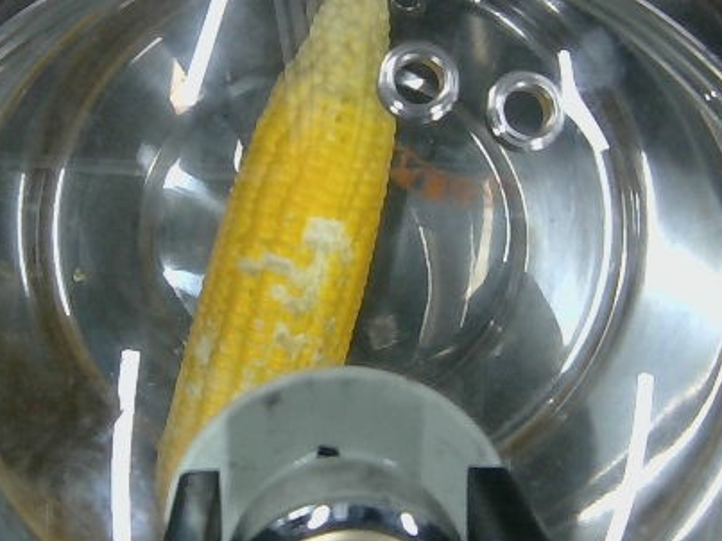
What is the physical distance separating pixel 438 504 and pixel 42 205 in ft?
0.467

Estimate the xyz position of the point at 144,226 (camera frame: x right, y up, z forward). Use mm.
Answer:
(-66, 13, 247)

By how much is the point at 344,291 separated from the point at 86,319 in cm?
7.9

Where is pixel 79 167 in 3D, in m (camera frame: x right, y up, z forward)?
(-0.080, 0.029, 0.230)

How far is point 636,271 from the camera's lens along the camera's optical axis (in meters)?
0.244

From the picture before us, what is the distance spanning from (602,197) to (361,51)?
9.5cm

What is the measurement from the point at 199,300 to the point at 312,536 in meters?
0.119

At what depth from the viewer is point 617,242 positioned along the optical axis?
0.245m

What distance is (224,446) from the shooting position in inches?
6.23

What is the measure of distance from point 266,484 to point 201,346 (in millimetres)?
101

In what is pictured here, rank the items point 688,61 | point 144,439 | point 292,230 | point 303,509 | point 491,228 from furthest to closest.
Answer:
point 491,228
point 144,439
point 292,230
point 688,61
point 303,509

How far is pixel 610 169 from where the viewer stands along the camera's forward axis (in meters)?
0.257

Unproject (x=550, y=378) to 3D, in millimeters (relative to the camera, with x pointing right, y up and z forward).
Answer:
(57, -32, 259)

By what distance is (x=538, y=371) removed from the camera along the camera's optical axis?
0.267 m

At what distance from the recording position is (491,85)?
25.0 cm

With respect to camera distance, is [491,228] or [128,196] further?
[491,228]

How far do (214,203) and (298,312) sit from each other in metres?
0.042

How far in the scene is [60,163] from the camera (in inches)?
8.83

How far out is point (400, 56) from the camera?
0.233 meters

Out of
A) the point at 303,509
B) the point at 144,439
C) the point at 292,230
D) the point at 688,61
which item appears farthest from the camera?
the point at 144,439

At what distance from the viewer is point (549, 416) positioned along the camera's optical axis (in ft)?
0.858

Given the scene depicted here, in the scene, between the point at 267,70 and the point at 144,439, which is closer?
the point at 267,70
